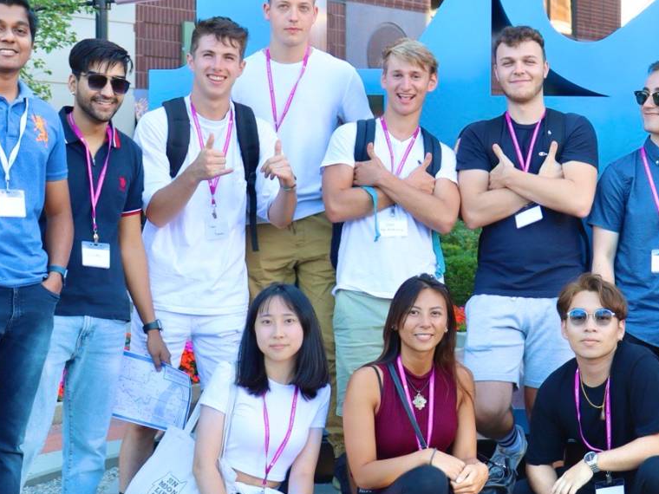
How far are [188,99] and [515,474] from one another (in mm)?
2012

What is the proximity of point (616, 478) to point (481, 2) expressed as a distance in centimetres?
312

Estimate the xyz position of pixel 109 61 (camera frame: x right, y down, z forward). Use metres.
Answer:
(-0.78, -0.67, 4.72)

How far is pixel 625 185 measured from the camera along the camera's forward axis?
16.7 feet

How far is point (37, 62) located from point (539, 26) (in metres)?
4.96

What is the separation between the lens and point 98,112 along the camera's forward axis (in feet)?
15.6

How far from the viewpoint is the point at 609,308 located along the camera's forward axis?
4310 millimetres

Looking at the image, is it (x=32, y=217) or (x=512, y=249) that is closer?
(x=32, y=217)

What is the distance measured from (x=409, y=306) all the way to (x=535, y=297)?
36.8 inches

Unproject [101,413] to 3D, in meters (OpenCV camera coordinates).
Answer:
(-0.82, 0.61, 4.76)

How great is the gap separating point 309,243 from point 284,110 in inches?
23.3

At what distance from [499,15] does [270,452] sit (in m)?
3.40

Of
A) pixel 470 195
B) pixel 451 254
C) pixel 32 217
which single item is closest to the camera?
pixel 32 217

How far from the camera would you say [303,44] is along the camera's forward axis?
5.59 metres

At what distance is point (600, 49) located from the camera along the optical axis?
673 cm

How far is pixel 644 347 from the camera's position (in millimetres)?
4581

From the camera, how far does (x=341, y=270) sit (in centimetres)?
529

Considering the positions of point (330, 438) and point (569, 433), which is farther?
point (330, 438)

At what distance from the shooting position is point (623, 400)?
437 cm

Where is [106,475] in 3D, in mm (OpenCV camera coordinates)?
(-1197, 1247, 7047)

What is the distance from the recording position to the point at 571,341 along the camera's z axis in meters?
4.36

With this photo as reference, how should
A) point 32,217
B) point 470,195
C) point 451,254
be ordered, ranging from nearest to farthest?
point 32,217
point 470,195
point 451,254

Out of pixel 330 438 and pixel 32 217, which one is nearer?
pixel 32 217
